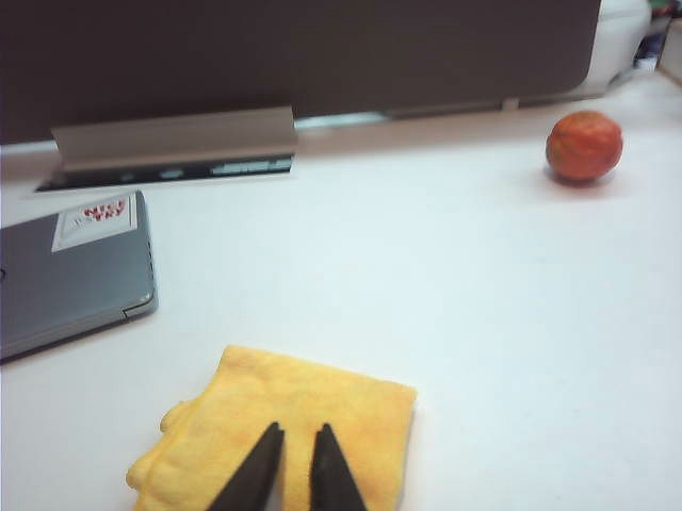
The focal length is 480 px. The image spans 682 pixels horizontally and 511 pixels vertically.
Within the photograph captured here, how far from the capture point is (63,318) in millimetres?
437

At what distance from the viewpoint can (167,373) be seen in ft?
1.311

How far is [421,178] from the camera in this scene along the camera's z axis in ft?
1.968

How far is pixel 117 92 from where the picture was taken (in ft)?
2.372

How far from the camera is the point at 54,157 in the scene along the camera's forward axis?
0.789m

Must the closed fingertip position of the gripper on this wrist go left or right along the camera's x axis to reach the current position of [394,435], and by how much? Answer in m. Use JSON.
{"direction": "right", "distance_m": 0.039}

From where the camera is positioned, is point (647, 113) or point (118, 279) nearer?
point (118, 279)

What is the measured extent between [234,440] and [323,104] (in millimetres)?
534

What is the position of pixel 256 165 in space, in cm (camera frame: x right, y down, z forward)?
(-12.8, -12.4, 68.0)

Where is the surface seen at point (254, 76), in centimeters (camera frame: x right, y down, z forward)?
(-13.3, -25.5, 69.6)

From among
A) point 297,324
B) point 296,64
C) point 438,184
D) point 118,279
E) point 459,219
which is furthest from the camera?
point 296,64

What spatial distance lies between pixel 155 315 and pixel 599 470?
37.9 centimetres

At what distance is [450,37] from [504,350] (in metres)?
0.454

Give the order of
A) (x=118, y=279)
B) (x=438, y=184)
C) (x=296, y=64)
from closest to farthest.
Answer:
1. (x=118, y=279)
2. (x=438, y=184)
3. (x=296, y=64)

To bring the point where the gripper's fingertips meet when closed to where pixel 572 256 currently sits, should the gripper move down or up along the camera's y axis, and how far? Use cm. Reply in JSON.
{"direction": "up", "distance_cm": 3.5}

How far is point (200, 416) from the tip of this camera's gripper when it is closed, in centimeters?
26.0

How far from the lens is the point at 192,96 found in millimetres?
721

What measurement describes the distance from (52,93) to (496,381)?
745 mm

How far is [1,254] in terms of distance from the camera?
535mm

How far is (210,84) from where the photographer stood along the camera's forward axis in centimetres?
70.8

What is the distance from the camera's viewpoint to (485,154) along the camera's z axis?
0.628 m

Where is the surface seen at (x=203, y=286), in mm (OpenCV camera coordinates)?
(-143, 33, 482)

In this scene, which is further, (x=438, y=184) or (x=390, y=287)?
(x=438, y=184)

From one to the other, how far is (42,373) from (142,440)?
0.133m

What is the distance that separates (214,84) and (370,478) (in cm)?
60.4

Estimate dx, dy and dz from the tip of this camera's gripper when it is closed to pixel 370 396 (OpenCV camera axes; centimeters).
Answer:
(2.5, 6.0, 23.4)

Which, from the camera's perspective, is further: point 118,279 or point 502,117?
point 502,117
